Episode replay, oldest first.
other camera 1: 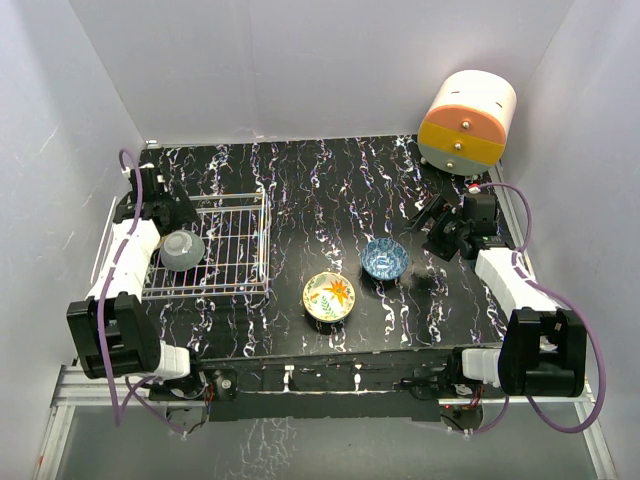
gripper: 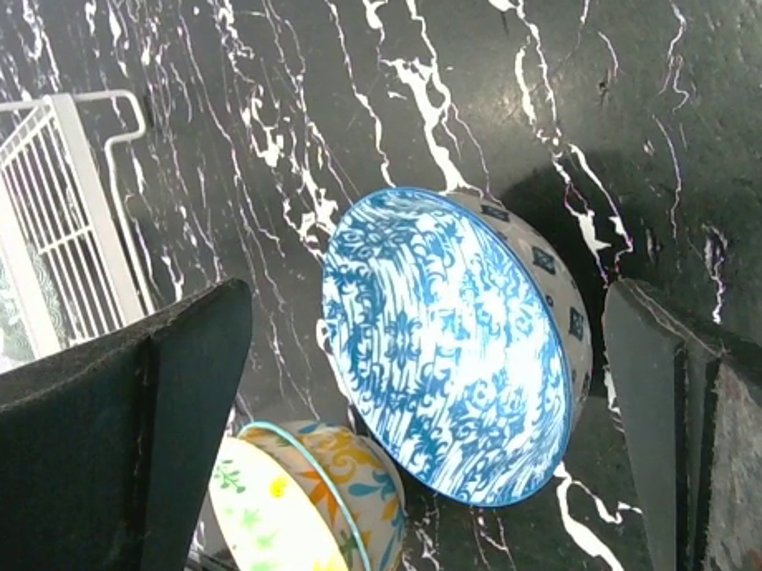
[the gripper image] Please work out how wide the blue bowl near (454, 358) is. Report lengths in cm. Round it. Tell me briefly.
11 cm wide.
